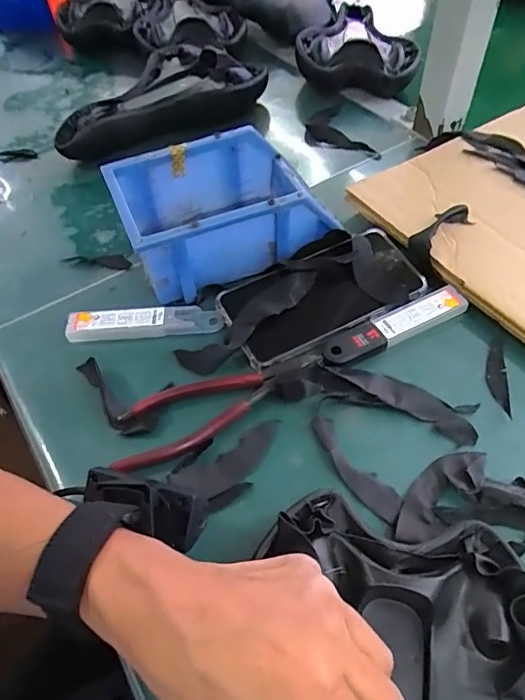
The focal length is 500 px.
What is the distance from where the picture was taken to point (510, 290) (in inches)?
16.36

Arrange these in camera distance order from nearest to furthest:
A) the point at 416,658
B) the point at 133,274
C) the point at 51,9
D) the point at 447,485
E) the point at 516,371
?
1. the point at 416,658
2. the point at 447,485
3. the point at 516,371
4. the point at 133,274
5. the point at 51,9

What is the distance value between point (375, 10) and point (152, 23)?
0.49 meters

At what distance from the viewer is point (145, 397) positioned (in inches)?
14.87

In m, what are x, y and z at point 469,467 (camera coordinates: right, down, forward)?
(0.138, 0.079, 0.331)

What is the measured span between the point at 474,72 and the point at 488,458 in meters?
0.41

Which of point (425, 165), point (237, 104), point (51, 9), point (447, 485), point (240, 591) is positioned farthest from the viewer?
point (51, 9)

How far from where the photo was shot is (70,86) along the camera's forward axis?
728 mm

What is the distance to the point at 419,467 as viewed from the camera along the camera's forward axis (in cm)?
34.4

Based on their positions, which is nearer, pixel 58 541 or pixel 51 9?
pixel 58 541

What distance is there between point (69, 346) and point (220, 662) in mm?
304

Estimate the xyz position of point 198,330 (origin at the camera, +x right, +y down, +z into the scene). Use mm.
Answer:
(-53, -16, 421)

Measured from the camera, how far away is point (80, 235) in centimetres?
51.3

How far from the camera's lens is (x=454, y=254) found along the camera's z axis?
1.432ft

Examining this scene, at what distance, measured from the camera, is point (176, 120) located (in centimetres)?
61.2

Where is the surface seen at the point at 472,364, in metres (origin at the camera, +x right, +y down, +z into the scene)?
(0.162, 0.011, 0.388)

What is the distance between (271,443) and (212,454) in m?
0.04

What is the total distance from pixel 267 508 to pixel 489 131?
0.47 meters

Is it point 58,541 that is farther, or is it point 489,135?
point 489,135

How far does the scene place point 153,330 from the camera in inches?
16.39

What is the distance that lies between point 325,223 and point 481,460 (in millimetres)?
233

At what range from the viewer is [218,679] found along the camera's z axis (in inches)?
7.21

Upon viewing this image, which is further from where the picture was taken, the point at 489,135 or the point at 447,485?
the point at 489,135
